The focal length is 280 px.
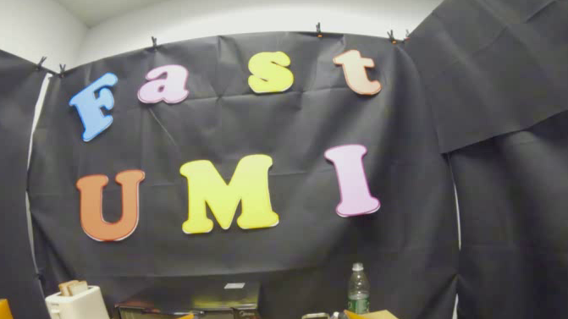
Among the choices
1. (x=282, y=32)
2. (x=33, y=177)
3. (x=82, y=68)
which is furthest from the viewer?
(x=282, y=32)

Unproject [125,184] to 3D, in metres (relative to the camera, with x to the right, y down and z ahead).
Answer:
(-0.608, 0.086, 0.918)

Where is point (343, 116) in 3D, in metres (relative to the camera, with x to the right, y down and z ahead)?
(0.245, -0.210, 1.105)

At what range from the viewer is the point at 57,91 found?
883 mm

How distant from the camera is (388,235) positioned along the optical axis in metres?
0.935

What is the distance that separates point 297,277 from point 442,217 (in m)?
0.638

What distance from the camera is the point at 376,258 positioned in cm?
90.4

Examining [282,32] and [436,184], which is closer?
[436,184]

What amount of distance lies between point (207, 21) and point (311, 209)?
1225 mm

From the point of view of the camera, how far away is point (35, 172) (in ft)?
2.453

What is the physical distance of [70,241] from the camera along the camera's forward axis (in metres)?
0.744

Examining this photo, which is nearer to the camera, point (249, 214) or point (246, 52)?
point (249, 214)

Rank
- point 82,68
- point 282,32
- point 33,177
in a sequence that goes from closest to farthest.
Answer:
point 33,177 → point 82,68 → point 282,32

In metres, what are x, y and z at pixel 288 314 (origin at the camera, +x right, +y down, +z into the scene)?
(0.024, 0.624, 0.827)

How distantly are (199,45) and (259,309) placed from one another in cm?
125.8

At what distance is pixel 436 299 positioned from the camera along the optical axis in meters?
0.825

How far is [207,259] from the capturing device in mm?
885

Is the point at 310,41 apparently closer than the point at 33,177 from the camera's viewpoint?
No

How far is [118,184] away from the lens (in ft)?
2.996

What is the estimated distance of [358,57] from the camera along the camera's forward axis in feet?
3.988

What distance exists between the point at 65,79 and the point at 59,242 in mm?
841

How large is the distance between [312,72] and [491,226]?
39.66 inches

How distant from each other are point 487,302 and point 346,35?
4.858ft
